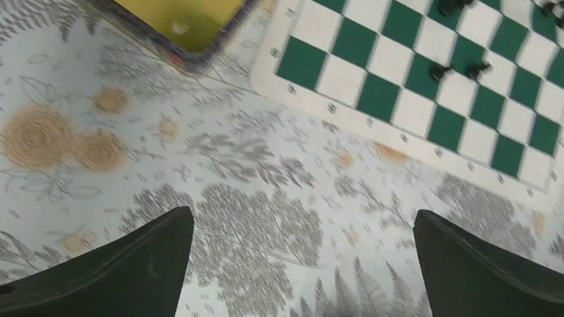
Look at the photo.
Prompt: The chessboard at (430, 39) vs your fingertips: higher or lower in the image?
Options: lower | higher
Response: higher

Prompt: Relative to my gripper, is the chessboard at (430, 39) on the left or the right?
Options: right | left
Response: right

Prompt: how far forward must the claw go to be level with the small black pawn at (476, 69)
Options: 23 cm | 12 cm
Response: 23 cm

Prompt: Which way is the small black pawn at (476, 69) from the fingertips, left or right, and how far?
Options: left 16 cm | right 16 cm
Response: right 16 cm

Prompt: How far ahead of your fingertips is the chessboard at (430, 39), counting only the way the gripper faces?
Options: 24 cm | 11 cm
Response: 24 cm

